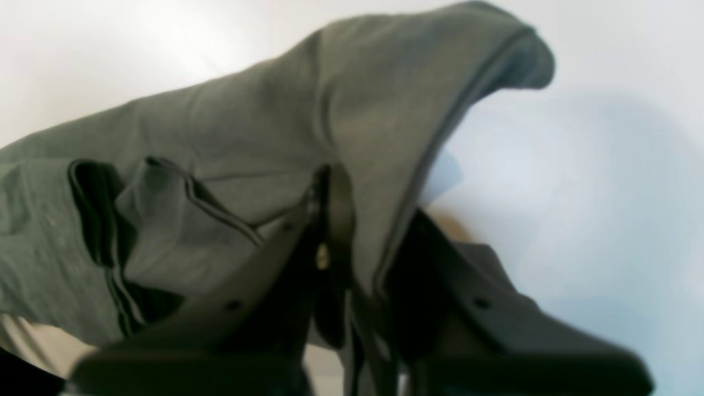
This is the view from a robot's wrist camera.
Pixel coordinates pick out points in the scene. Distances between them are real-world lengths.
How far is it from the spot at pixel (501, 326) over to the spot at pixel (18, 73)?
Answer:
12.6 inches
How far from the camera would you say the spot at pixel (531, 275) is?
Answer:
6.2 inches
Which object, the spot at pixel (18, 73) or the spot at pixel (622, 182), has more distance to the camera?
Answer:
The spot at pixel (18, 73)
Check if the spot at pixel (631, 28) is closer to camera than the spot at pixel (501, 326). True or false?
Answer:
False
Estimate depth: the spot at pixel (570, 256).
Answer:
5.9 inches
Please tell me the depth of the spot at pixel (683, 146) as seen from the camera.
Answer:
5.0 inches
